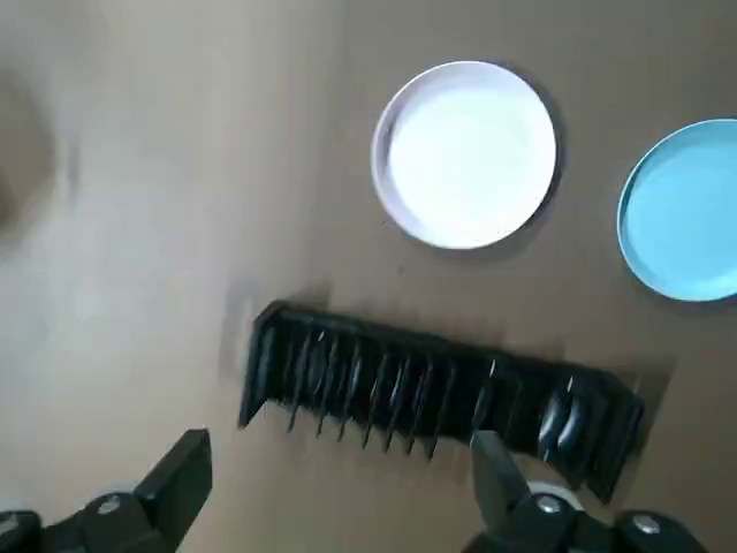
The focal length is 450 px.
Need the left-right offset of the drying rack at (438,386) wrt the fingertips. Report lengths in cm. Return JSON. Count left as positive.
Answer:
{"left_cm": -8.1}
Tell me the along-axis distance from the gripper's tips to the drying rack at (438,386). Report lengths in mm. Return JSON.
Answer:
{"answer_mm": 315}
